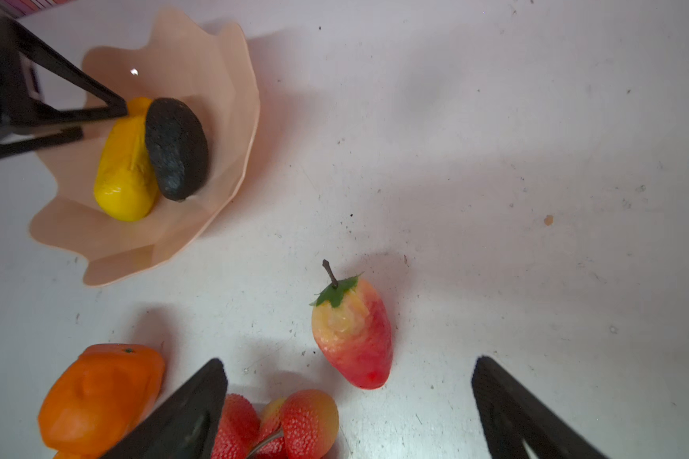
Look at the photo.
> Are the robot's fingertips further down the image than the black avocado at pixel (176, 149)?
Yes.
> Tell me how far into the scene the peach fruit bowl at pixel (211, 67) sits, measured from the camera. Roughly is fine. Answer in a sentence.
The depth of the peach fruit bowl at pixel (211, 67) is 0.28 meters.
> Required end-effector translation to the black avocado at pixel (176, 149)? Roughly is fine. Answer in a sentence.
Along the gripper's own axes, the black avocado at pixel (176, 149) is offset from the fingertips by 0.16 meters to the left, 0.03 meters up and 0.20 meters forward.
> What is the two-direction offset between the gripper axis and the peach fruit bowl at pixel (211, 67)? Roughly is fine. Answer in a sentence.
To line the gripper up with the peach fruit bowl at pixel (211, 67) in its own frame, it should move 0.14 meters to the left and 0.10 meters up.
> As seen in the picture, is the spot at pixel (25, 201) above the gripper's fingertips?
Yes.
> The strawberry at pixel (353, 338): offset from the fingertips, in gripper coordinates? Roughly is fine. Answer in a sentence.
In the end effector's own frame, reaching the strawberry at pixel (353, 338) takes a move of 0.01 meters to the right, 0.05 meters down and 0.06 meters forward.
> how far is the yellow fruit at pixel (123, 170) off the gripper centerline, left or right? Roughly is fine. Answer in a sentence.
To line the gripper up with the yellow fruit at pixel (123, 170), it needs to move 0.21 meters to the left.
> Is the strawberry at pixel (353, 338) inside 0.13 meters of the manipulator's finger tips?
Yes
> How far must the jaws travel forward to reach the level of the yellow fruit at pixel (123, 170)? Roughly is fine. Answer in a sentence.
Along the gripper's pointing direction, the yellow fruit at pixel (123, 170) lies ahead of the fingertips by 0.18 meters.
